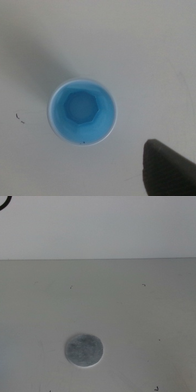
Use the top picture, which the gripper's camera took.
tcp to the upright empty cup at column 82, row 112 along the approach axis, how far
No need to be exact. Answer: 20 cm
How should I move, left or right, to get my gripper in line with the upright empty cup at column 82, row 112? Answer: right
